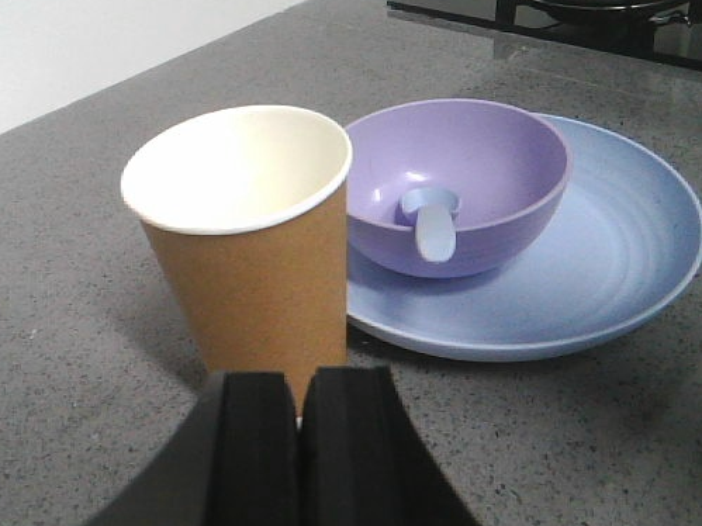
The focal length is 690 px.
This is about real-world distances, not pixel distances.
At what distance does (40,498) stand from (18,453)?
0.104 ft

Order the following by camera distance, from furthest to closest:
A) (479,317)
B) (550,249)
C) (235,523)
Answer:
(550,249), (479,317), (235,523)

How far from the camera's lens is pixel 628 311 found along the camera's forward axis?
1.095ft

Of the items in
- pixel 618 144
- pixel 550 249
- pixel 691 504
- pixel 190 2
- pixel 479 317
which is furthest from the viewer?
pixel 190 2

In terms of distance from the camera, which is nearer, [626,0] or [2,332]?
[2,332]

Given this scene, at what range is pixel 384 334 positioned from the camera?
0.33 metres

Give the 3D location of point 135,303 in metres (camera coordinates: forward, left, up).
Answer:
(0.399, 0.126, -0.024)

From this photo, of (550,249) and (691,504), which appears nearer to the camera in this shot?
(691,504)

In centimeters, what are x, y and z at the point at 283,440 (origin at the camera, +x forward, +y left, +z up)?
(9.3, 0.9, -2.4)

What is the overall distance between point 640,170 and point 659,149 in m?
0.07

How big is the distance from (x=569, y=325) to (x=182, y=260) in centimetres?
19.2

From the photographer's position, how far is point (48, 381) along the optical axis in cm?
35.5

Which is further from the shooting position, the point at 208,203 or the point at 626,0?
the point at 626,0

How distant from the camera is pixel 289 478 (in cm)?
8.6

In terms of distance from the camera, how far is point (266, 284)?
0.815 feet

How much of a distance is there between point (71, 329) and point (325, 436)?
33.3 centimetres

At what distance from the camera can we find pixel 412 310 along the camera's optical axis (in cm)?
35.8

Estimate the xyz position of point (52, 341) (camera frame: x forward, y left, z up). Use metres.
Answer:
(0.380, 0.167, -0.044)

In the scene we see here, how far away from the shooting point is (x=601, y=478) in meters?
0.29

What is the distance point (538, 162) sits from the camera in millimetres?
398

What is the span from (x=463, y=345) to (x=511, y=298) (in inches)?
2.51

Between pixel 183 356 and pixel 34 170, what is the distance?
0.27m

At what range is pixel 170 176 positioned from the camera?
0.28 meters
